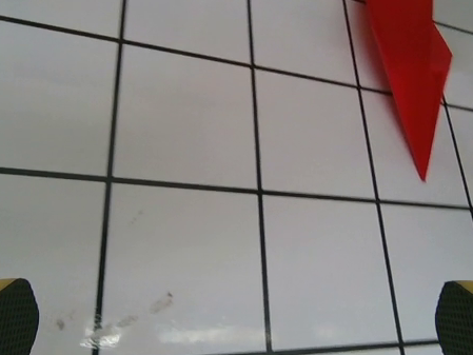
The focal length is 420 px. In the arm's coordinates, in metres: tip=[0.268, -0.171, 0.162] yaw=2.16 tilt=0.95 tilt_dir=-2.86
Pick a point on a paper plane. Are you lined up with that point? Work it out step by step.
Paper plane: pixel (414, 51)
Going straight down, the gripper lands at: (122, 319)
Error right in the image ≈ 0.218 m
Error up in the image ≈ 0.215 m
Image right, in the arm's axes = (cos(yaw), sin(yaw)) = (cos(2.16), sin(2.16)) = (-0.556, 0.831)
Image up, in the arm's axes = (-sin(yaw), cos(yaw)) = (-0.831, -0.556)
Move = error right × image right + error up × image up = 0.218 × (-0.556, 0.831) + 0.215 × (-0.831, -0.556) = (-0.300, 0.062) m
New position = tip + move = (0.268, -0.171) + (-0.300, 0.062) = (-0.032, -0.109) m
Distance to move = √((-0.300)² + 0.062²) = 0.306 m
Lined up (within 0.02 m)? 0.306 ≥ 0.02, so no
